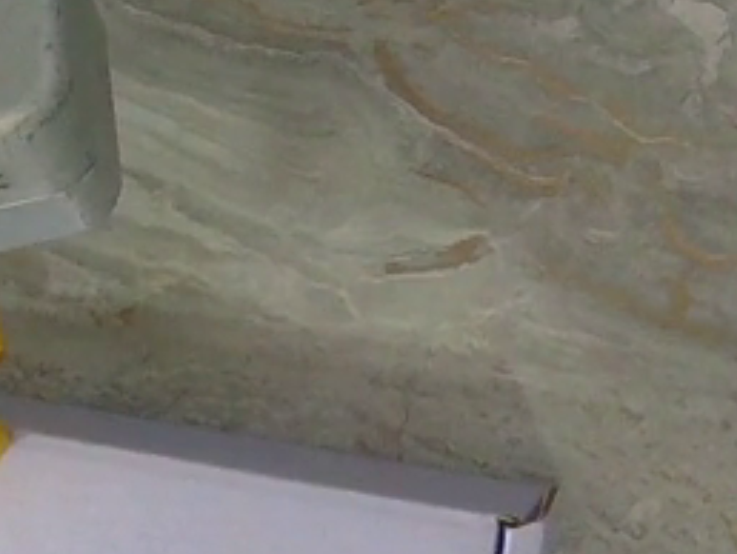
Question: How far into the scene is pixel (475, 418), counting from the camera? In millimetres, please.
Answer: About 243 mm.

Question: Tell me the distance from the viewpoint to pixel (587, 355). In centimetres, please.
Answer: The camera is 23.7 cm from pixel (587, 355).

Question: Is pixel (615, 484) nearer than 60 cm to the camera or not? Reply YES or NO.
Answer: YES.

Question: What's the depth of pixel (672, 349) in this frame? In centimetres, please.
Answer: 23.1 cm.

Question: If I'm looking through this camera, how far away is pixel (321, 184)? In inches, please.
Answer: Looks like 10.0 in.

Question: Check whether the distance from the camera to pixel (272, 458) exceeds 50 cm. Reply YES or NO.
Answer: NO.

